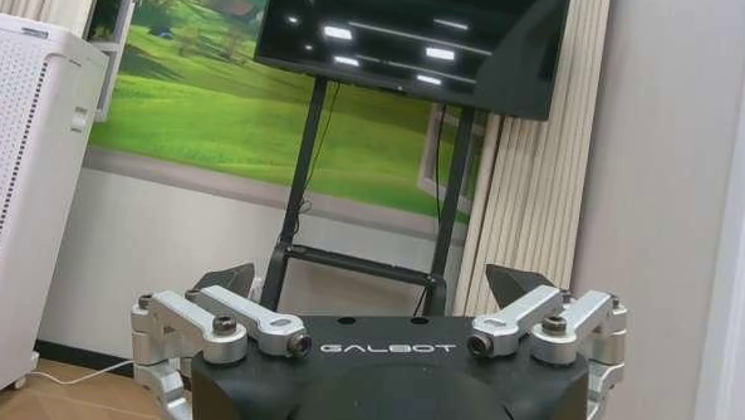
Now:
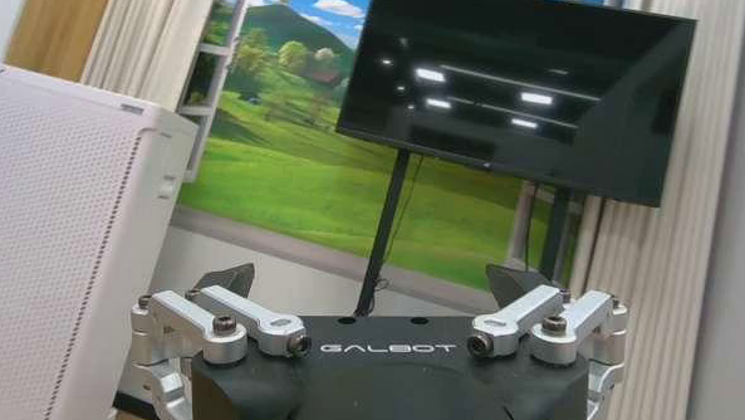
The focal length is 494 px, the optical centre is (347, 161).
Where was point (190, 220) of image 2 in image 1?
[104, 160]
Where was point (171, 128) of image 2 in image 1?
[80, 56]
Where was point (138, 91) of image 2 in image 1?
[37, 19]
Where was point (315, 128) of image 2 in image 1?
[232, 63]
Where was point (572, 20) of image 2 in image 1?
out of view
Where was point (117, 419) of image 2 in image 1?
[39, 362]
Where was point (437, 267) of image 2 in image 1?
[356, 190]
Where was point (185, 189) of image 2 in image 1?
[97, 128]
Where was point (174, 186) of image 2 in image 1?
[86, 120]
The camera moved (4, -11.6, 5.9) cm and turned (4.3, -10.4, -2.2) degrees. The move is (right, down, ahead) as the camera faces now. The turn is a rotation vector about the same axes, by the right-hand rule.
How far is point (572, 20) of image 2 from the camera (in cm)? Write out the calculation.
Same point in image 1: out of view, so can't triangulate
Estimated depth ≈ 149.0 cm
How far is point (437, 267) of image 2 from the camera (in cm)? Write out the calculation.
Same point in image 1: (356, 190)
Lens distortion: small
Corrected for the turn = (356, 190) rotated by (-4.3, 10.4, 2.2) degrees = (446, 231)
Parallax in y = 231 - 267 = -36 px
Pixels from centre = 231 - 161 = 70 px
Depth = (focal length * move down - pixels from centre * move ahead) / parallax = (494 * (-11.6) - 70 * 5.9) / (-36) = (-5730.4 - 413) / (-36) = -6143.4 / (-36) = 170.6 cm
